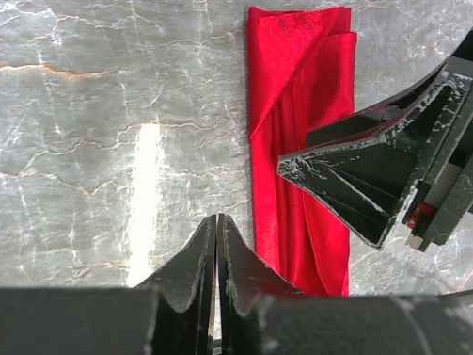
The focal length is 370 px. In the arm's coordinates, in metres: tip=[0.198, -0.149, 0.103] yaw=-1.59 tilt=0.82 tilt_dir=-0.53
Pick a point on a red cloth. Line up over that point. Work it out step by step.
Red cloth: pixel (302, 51)
Where the gripper would land: (148, 184)
Gap right in the image ≈ 0.102 m
Gap up in the image ≈ 0.084 m
Image right, in the arm's axes = (cos(yaw), sin(yaw)) = (cos(-1.59), sin(-1.59)) = (-0.019, -1.000)
Image up, in the arm's axes = (-sin(yaw), cos(yaw)) = (1.000, -0.019)
Move = gap right * image right + gap up * image up = 0.102 * (-0.019, -1.000) + 0.084 * (1.000, -0.019) = (0.082, -0.104) m
Goal = tip + move = (0.198, -0.149) + (0.082, -0.104) = (0.280, -0.253) m
Distance to move = sqrt(0.082^2 + (-0.104)^2) = 0.132 m
Lined up before the move (within 0.02 m)? 0.132 >= 0.02, so no
